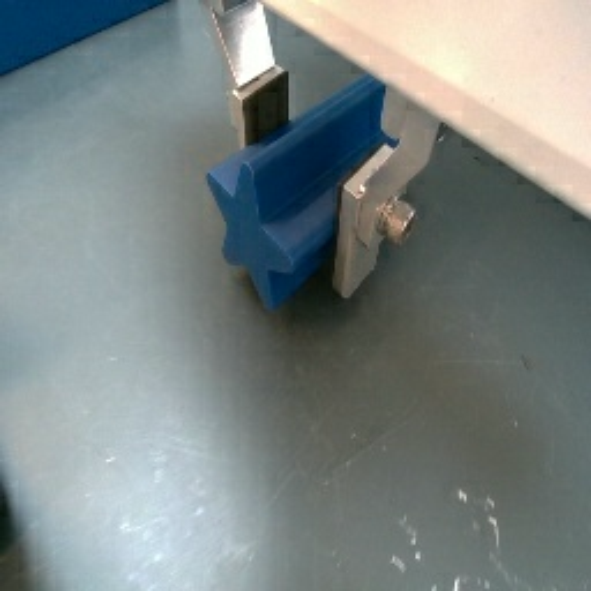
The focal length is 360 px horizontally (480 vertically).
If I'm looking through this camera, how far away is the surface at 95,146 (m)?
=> 0.180 m.
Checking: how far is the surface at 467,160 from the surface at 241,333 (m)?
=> 0.150 m.
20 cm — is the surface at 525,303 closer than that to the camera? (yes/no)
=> Yes.
